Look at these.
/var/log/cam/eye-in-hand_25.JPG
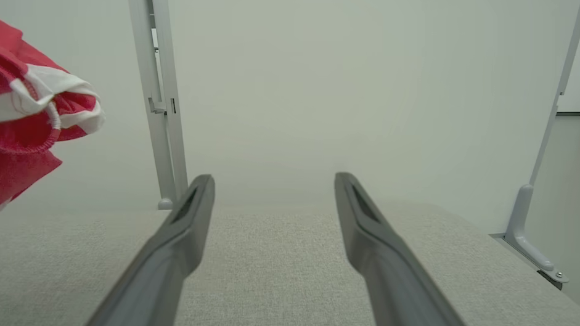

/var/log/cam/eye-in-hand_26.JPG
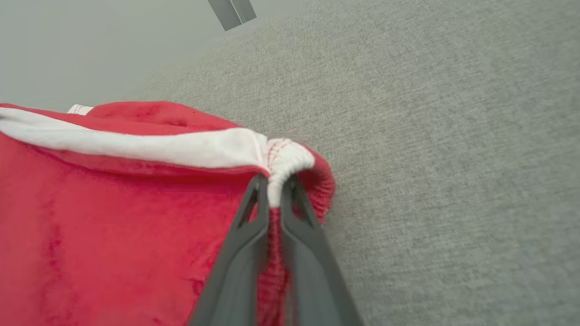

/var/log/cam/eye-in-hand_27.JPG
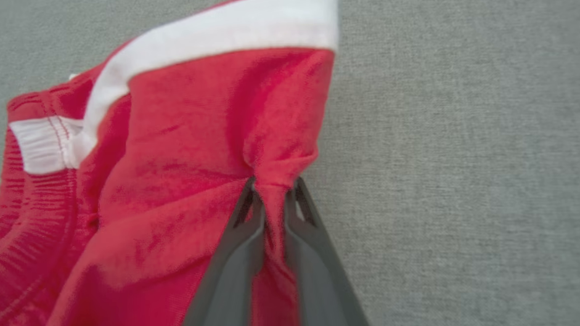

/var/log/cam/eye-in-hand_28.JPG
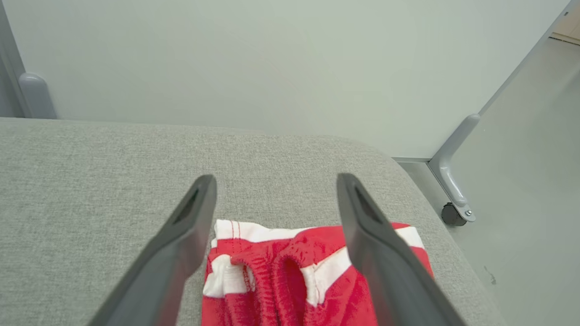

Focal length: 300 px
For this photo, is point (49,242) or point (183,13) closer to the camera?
Going with point (49,242).
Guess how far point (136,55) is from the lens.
Maybe 48.2cm.
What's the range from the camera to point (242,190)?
25.5cm.
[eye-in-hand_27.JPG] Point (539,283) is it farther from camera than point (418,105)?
no
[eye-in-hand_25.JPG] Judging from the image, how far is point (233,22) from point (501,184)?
82.1cm or so.
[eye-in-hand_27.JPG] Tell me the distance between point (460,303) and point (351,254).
4.2cm or so.
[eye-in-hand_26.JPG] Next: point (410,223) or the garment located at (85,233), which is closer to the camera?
Going with point (410,223).
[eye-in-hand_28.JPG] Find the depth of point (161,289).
Maybe 6.7cm.
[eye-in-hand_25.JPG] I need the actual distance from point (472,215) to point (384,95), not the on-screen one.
About 44.7cm.
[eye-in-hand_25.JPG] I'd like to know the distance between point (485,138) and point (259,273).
Somewhere around 74.6cm.
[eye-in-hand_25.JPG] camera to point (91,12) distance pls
Close to 61.1cm.
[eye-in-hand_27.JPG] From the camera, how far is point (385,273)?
Estimated at 12.4cm.
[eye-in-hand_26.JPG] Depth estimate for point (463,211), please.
Its depth is about 10.8cm.
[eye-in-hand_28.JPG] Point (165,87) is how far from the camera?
Close to 53.8cm.
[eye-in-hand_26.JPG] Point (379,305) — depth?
Looks like 9.9cm.
